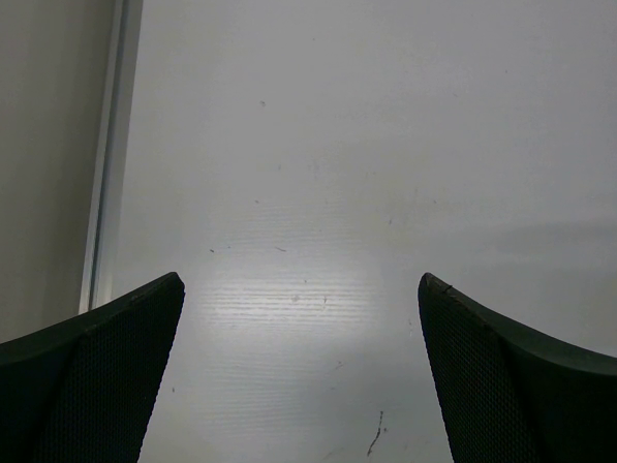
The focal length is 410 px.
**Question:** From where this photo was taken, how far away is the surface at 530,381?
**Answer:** about 7.0 cm

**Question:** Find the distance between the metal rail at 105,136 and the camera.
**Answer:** about 48.8 cm

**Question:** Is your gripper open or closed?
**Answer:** It is open, with a wide gap between the two fingers.

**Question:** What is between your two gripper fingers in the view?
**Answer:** Only a bare, scuffed, pale surface

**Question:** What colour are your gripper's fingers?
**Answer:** Black

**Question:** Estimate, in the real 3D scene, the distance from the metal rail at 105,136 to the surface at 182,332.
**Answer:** about 25.8 cm

